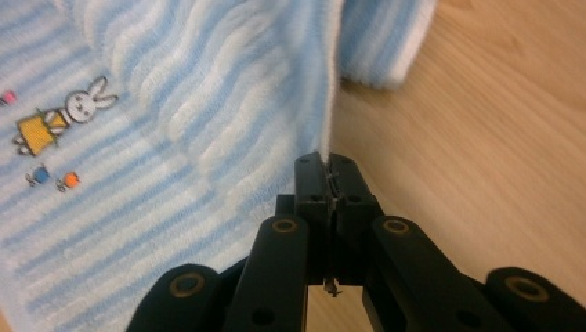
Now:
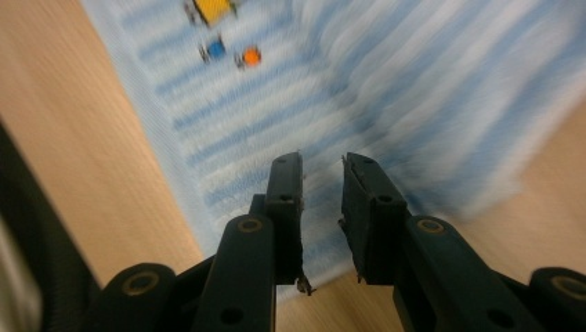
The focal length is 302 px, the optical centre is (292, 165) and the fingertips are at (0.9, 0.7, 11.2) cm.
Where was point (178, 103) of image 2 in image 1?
[7, 224]
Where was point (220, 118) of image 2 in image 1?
[43, 234]
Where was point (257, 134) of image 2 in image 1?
[72, 246]
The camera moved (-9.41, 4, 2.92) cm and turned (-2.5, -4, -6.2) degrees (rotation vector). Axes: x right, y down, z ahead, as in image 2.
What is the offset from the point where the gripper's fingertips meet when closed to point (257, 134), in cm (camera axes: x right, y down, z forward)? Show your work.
Match in image 1: (72, 246)
Lens distortion: small
With the camera's turn undone = (72, 246) rotated by (2.5, 4, 6.2) degrees = (98, 207)
Disparity in x = 98 - 257 = -159 px
Pixels from centre = 98 - 292 = -194 px
Depth = (focal length · move right - pixels from centre · move ahead) / disparity = (302 · (-9.41) - (-194) · 2.92) / (-159) = (-2841.82 - (-566.48)) / (-159) = -2275.34 / (-159) = 14.3 cm
Right of the camera = (x - centre x) · depth / focal length = (257 - 292) · 14.3 / 302 = -1.7 cm
Down from the camera = (y - centre y) · depth / focal length = (134 - 165) · 14.3 / 302 = -1.5 cm
Offset = (right, down, depth) - fingertips = (-1.7, -1.5, 14.3) - (0.9, 0.7, 11.2) = (-2.6, -2.2, 3.1) cm
Would the fingertips close on that exact spot? no
